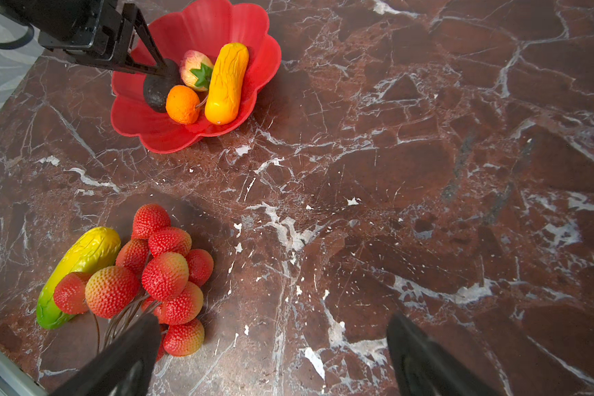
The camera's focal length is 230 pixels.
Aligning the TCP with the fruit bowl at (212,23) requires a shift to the left.
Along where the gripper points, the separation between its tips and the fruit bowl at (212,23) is 15 inches.
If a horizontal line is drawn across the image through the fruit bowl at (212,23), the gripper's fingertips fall below it.
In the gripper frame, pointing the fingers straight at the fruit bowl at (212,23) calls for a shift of 4 inches to the left and 6 inches up.
